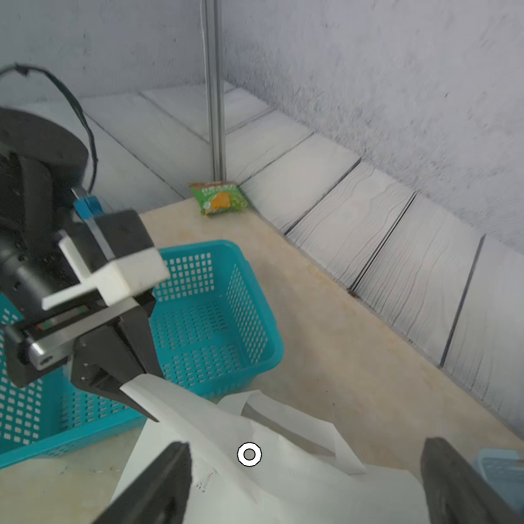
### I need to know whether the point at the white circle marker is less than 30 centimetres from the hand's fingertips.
Yep

